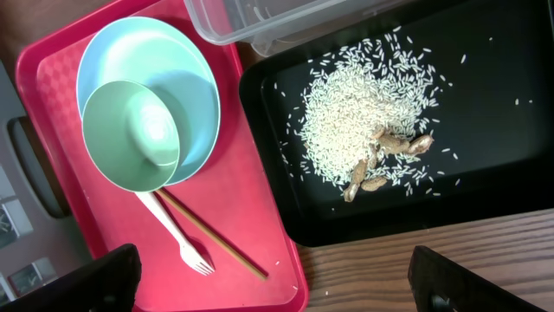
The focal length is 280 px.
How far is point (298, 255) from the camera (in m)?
0.32
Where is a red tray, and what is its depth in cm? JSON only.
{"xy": [226, 193], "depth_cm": 33.6}
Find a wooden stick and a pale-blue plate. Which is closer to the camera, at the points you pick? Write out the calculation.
Wooden stick: at (201, 226), depth ≈ 35.3 cm
Pale-blue plate: at (139, 51), depth ≈ 31.1 cm
Compare the depths: 31.1 < 35.3
Answer: pale-blue plate
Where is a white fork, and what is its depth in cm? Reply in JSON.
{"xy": [191, 256], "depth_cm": 36.9}
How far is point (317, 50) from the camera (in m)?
0.26
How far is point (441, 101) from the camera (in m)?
0.26
